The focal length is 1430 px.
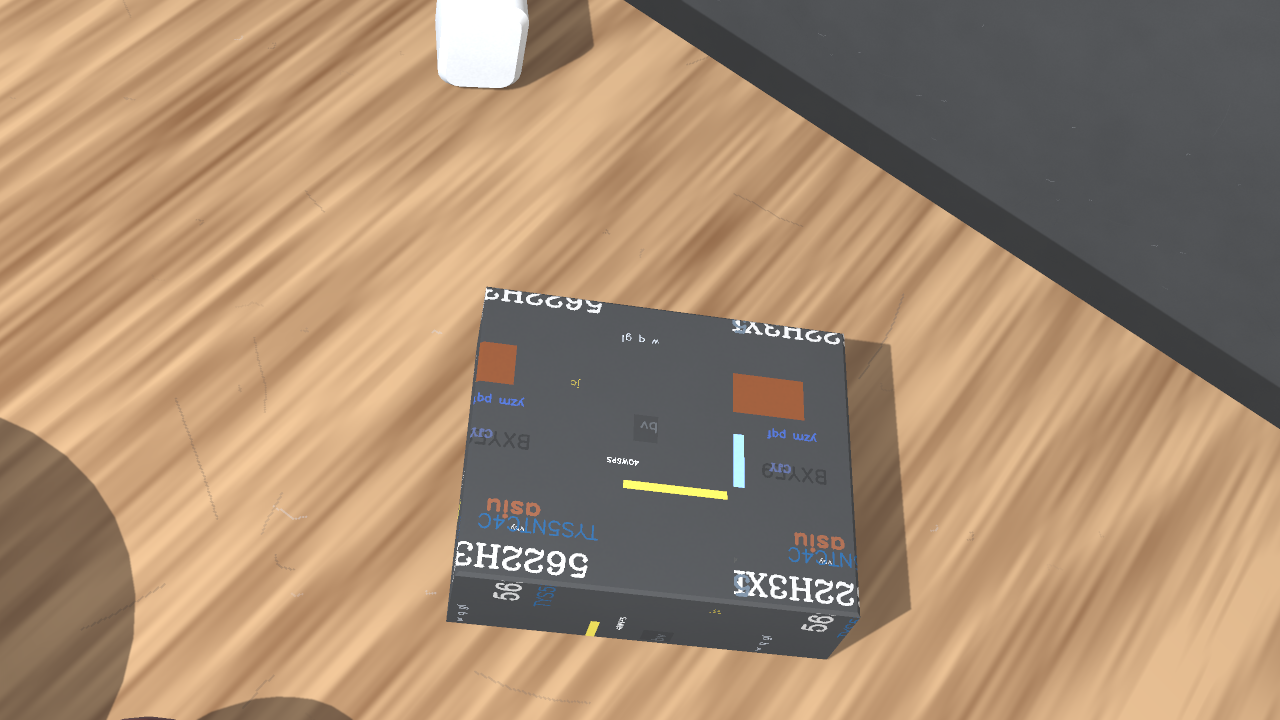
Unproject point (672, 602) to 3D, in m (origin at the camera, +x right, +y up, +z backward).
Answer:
(0.007, -0.052, -0.307)

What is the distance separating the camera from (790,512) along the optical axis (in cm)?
32.1

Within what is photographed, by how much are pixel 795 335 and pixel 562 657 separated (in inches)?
3.74

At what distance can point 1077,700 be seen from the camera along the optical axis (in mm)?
339

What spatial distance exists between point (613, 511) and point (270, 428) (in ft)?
0.286

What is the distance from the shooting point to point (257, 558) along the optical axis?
1.052 feet

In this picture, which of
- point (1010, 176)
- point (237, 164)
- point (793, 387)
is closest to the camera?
point (793, 387)

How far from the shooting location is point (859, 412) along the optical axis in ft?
1.221

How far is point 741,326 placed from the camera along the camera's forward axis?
1.136ft

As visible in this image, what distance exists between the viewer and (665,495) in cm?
31.8

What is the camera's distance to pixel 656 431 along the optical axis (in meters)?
0.326

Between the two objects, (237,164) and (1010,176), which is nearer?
(237,164)

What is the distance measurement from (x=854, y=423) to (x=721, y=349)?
0.163ft

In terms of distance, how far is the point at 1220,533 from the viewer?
1.222 feet

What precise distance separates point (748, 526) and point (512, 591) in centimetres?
5.4

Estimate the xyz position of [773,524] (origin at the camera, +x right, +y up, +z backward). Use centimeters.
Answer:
(3.0, -3.7, -31.9)

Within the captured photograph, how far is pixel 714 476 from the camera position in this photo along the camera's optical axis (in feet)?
1.058

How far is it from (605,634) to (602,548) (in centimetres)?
2.7

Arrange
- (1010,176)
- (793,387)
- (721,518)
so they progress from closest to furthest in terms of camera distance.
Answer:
1. (721,518)
2. (793,387)
3. (1010,176)

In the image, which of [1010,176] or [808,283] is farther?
[1010,176]

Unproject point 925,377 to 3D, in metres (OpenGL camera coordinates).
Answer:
(0.076, -0.005, -0.382)

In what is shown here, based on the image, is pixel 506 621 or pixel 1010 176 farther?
pixel 1010 176
